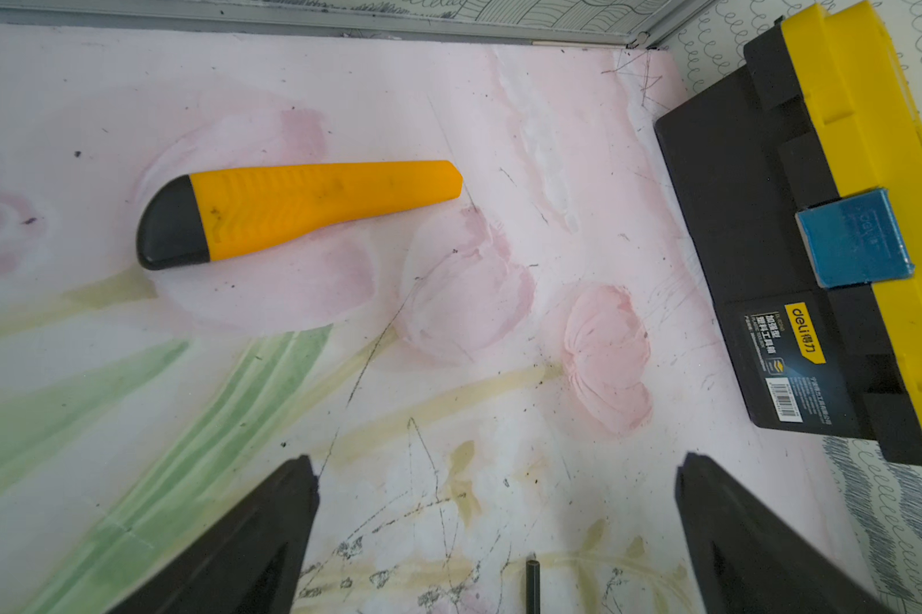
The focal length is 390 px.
**Which side would I find the yellow tag on relative to my fingers, left or right?**
My answer: right.

**For the white barcode sticker, what's the left/right correction for the gripper, in centimeters? No need to be exact.**
That's 28 cm to the right.

**Along the gripper's forward direction, how far do the fingertips have left to the white barcode sticker, in centimeters? No need to be exact.**
About 23 cm along the axis.

**How much more must the gripper move forward for its fingers to be level with the yellow tag, in centimeters? No need to be exact.**
About 24 cm.

